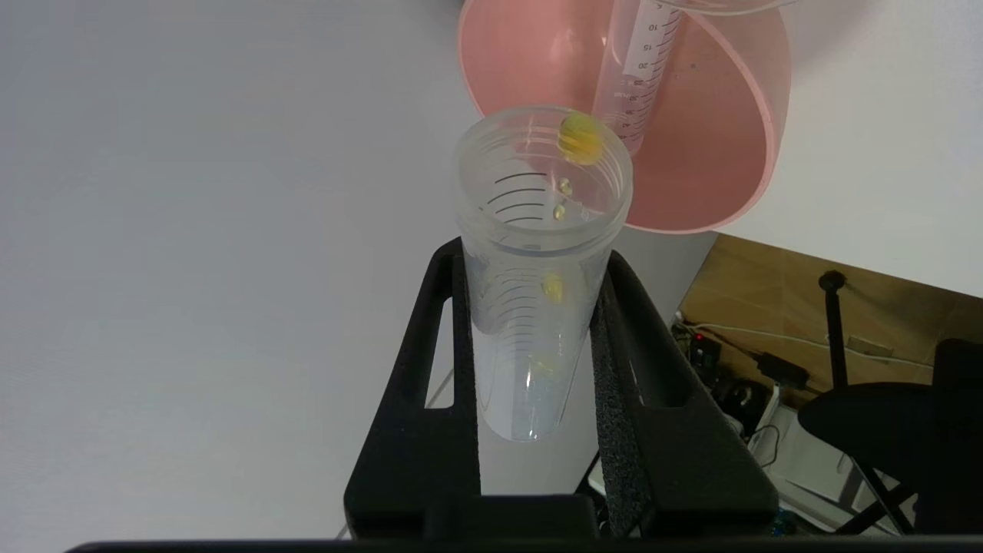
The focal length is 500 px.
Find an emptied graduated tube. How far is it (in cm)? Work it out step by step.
Pixel: (633, 81)
Opposite edges: (602, 65), (660, 83)
Size in pixels = √((660 − 602)² + (83 − 65)²) = 61 px
True size ≈ 2.8 cm
Depth = focal length × true size ÷ size in pixels = 500 × 2.8 ÷ 61 = 23.0 cm
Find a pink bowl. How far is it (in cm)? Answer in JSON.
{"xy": [531, 43], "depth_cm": 25.8}
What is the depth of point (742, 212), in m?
0.21
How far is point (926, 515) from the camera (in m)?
1.05
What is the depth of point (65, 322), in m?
0.22
